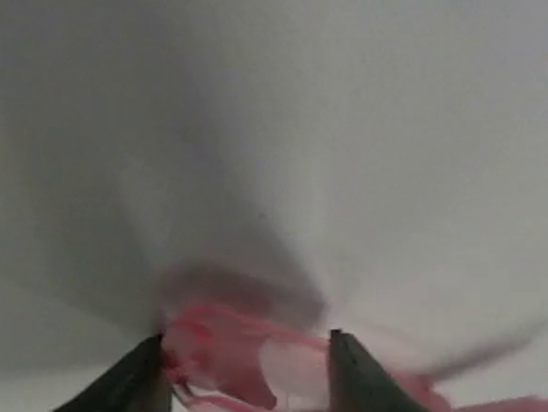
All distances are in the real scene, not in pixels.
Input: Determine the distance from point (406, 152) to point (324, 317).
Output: ~50 millimetres.
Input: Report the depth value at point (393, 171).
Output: ~133 millimetres.
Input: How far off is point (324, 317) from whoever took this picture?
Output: ~165 millimetres.
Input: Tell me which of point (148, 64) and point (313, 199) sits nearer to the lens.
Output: Point (148, 64).
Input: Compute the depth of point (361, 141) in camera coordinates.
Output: ~126 millimetres.
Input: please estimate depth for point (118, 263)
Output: ~135 millimetres.
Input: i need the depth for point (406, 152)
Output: ~130 millimetres.
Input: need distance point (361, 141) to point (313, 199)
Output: ~15 millimetres.
